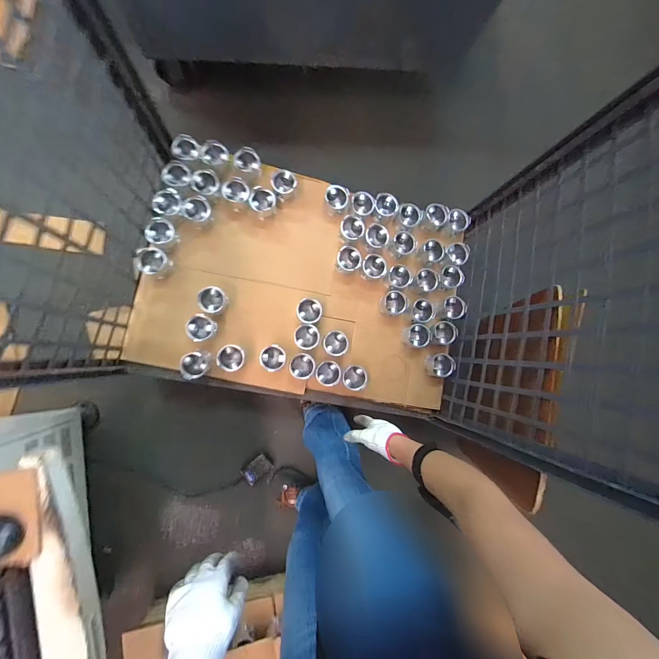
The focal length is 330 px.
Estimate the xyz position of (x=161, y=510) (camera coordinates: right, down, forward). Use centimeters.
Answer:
(-60.3, 64.8, 117.4)

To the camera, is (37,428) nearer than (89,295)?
No

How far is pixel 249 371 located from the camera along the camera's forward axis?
3.454 feet

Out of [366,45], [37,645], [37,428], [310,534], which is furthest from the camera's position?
[366,45]

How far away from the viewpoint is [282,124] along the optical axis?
1.315 meters

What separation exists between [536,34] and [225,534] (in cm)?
245.9

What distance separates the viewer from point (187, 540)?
117.3 centimetres

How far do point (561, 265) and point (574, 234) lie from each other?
0.228ft

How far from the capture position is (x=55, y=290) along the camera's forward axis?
0.656 m

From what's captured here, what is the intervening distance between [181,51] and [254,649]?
194.6 cm

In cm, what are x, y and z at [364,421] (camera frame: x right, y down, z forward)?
(7.8, 20.4, 73.0)

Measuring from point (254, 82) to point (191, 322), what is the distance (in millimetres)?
919

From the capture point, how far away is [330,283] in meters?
1.089

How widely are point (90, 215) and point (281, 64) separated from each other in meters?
0.904

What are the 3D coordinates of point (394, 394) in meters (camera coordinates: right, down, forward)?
(0.220, 0.223, 1.117)

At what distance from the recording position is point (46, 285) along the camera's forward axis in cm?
63.0

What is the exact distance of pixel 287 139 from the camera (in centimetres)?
135.3

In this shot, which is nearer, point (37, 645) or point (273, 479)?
point (37, 645)

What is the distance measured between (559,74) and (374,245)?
45.19 inches

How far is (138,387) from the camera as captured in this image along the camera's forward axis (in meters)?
1.213

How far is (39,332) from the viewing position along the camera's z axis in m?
0.643

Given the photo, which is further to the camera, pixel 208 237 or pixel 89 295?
pixel 208 237

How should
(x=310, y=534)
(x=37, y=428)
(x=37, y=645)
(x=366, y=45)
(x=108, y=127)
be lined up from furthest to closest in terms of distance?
(x=366, y=45)
(x=37, y=428)
(x=310, y=534)
(x=108, y=127)
(x=37, y=645)
